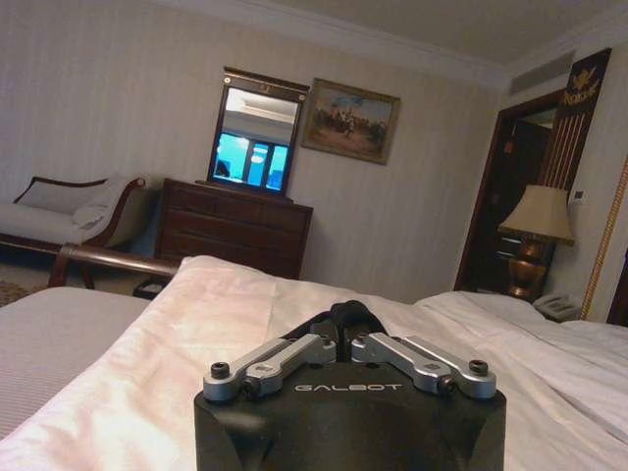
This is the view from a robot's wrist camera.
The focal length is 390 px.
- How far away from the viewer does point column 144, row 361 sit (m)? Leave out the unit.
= 0.69
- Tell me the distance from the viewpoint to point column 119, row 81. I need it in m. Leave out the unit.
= 3.12
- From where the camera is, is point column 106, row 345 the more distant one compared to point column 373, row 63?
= No.
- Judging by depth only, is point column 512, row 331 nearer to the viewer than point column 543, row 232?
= Yes.
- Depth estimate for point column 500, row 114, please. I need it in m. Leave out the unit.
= 3.39
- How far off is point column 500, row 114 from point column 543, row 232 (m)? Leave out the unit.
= 1.63
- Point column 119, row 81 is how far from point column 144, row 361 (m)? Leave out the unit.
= 3.13
